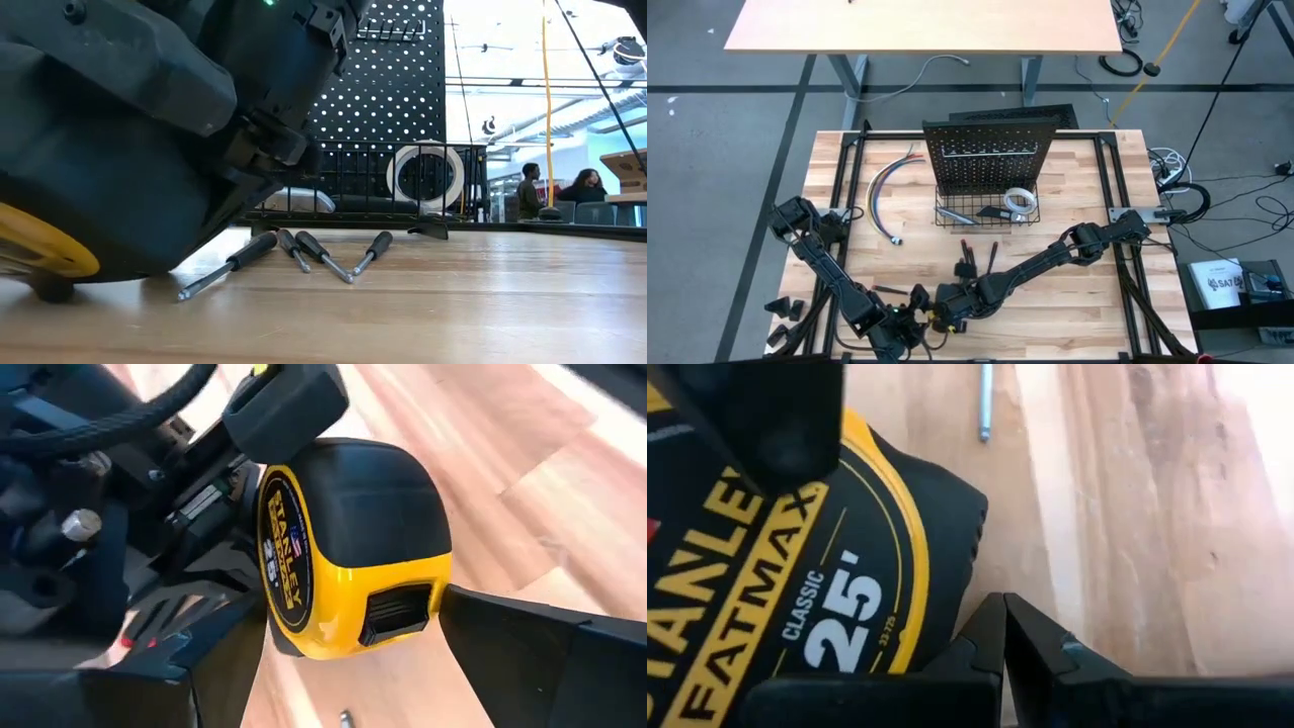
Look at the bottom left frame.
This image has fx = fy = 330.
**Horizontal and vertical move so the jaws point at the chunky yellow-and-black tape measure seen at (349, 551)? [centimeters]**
0.4 cm left / 2.4 cm up

